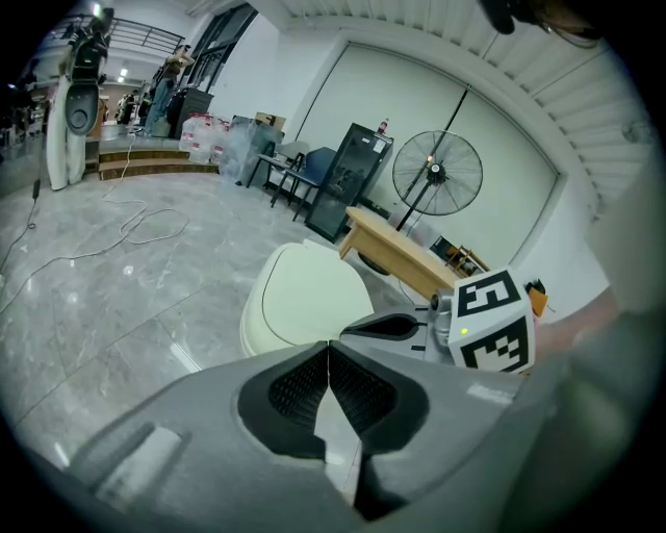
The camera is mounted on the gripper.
Give a pixel on the pedestal fan, and its distance along the optical axis in inches.
(436, 173), 43.1 inches
